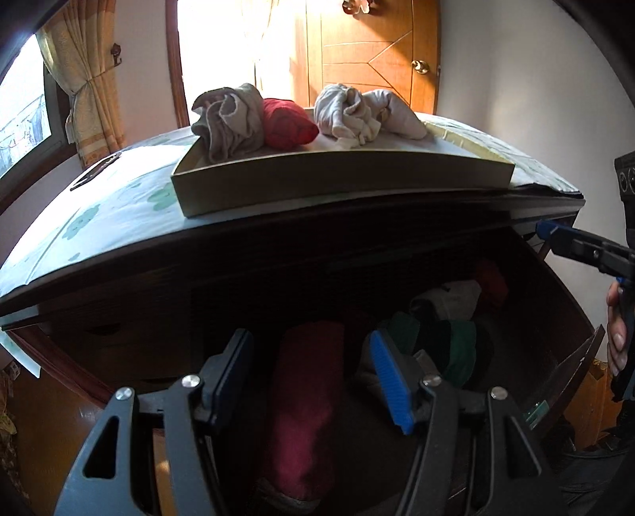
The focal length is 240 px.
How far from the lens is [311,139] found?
193 mm

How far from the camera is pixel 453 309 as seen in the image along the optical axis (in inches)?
7.84

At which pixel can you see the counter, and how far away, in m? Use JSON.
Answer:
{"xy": [119, 206], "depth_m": 0.154}

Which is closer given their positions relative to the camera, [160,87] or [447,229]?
[447,229]

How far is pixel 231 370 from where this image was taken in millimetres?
71

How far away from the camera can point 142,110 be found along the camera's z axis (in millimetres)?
621

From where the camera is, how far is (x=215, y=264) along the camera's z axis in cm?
13.6

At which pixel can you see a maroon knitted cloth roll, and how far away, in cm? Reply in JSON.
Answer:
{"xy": [305, 397], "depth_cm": 13.7}

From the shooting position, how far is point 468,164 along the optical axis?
13.9 centimetres

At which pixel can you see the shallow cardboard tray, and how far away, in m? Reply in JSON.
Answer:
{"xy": [341, 178], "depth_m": 0.132}

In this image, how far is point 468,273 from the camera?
256 mm

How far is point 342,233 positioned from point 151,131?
102.7 centimetres

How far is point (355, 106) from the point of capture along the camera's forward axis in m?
0.209

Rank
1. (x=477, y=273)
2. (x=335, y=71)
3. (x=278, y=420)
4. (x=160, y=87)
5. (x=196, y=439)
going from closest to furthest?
(x=196, y=439) < (x=278, y=420) < (x=477, y=273) < (x=160, y=87) < (x=335, y=71)

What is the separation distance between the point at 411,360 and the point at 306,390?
0.290 feet

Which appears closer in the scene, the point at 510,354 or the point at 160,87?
the point at 510,354

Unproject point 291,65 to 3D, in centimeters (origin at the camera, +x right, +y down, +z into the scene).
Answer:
(-11.3, -119.8, 103.2)

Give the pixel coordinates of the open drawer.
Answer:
[571,357]

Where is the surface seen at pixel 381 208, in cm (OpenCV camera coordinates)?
(4.2, -3.8, 13.9)

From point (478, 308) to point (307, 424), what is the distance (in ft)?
0.744

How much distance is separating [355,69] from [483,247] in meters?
1.002

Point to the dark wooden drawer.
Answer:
[564,317]
